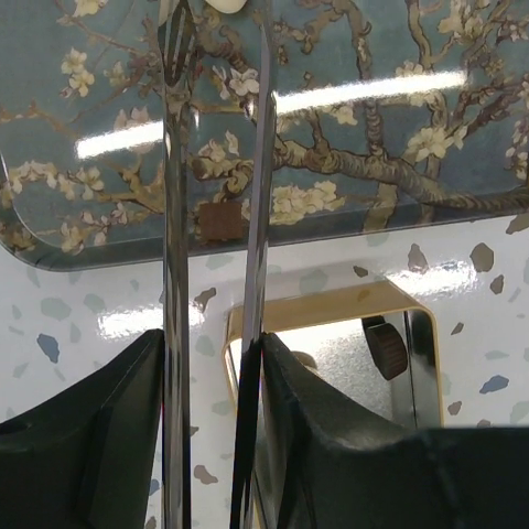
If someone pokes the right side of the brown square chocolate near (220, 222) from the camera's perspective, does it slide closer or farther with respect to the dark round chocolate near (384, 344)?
farther
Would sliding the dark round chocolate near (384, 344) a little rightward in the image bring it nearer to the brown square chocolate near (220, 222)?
no
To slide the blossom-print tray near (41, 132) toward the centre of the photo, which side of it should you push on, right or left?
left
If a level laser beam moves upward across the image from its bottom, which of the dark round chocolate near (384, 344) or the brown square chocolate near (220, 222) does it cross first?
the dark round chocolate
